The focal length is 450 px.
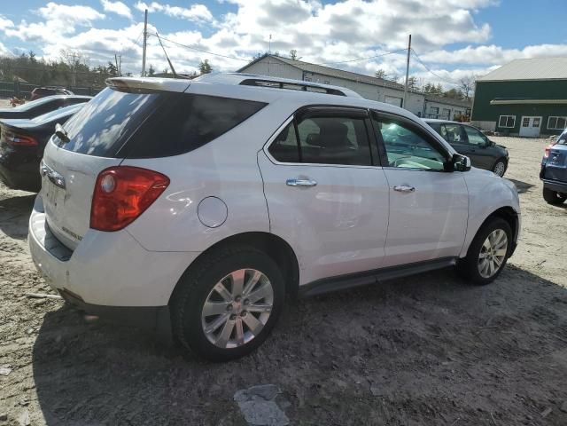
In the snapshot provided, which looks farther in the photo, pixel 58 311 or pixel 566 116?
pixel 566 116

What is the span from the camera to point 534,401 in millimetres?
2789

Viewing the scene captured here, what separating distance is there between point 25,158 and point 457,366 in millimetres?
5372

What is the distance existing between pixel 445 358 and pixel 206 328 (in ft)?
5.65

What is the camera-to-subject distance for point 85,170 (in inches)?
100.0

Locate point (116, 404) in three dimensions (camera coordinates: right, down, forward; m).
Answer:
(-0.92, 1.05, 2.46)

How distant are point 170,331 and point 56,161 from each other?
134 cm

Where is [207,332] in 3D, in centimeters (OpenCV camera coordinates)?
(-47, 73, 274)

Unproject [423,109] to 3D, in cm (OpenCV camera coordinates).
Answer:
(1746, -1283, 5534)

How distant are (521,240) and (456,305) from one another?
3124 mm

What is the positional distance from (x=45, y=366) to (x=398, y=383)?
2.21 metres

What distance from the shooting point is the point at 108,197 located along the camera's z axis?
7.88ft

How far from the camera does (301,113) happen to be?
10.2 ft

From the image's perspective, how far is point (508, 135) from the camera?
46812 millimetres

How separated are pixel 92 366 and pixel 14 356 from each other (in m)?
0.51

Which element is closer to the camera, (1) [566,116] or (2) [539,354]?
(2) [539,354]

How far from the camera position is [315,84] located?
355 centimetres

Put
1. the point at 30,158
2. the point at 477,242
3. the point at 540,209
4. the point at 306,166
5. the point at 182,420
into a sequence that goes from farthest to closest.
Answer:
the point at 540,209, the point at 30,158, the point at 477,242, the point at 306,166, the point at 182,420

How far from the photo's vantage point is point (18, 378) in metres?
2.61

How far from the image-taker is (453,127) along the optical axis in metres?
11.4

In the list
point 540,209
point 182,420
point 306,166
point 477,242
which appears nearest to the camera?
point 182,420

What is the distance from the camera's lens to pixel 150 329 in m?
2.61

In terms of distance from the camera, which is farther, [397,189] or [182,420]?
[397,189]
